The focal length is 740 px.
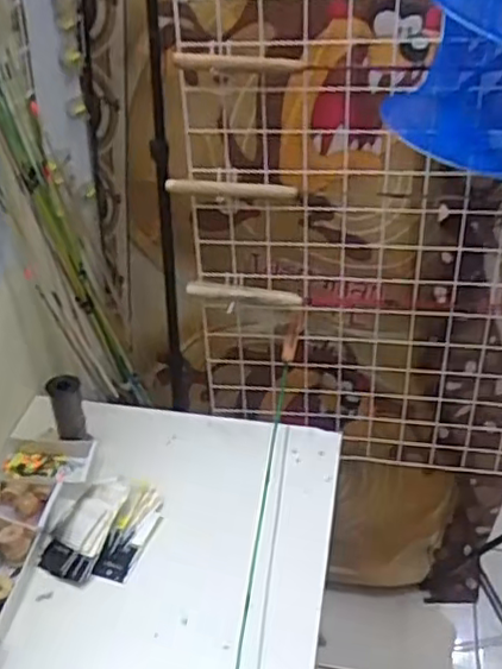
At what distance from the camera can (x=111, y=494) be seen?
0.95 meters

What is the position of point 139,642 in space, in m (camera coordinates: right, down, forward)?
(-0.128, 0.354, 0.818)

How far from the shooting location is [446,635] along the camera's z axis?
1.55 meters

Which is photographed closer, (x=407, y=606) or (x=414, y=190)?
(x=414, y=190)

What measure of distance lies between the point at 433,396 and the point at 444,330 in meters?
0.13

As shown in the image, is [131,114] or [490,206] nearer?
[490,206]

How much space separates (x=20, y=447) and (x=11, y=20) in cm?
56.9

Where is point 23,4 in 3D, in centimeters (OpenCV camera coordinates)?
(-29.2, -42.1, 97.8)

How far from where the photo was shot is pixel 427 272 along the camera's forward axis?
3.977 ft

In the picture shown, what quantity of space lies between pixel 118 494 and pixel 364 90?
25.68 inches

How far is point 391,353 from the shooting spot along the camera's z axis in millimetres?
1255

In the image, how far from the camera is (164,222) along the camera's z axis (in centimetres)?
121.5

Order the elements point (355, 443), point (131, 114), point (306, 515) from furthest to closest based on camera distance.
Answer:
point (355, 443) → point (131, 114) → point (306, 515)

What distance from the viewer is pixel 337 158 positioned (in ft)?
4.02

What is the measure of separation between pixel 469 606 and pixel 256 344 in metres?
0.81

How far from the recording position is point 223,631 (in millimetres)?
828

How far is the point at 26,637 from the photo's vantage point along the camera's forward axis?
807mm

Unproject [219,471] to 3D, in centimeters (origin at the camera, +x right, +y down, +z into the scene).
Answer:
(-4.5, 19.6, 103.9)

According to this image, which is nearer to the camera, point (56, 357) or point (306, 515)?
point (306, 515)

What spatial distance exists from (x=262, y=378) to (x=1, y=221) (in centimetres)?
53.9

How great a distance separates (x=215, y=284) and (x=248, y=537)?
438 millimetres

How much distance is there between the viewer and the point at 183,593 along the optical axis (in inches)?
34.22

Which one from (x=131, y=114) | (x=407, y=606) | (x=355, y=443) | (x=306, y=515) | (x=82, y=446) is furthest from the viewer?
(x=407, y=606)
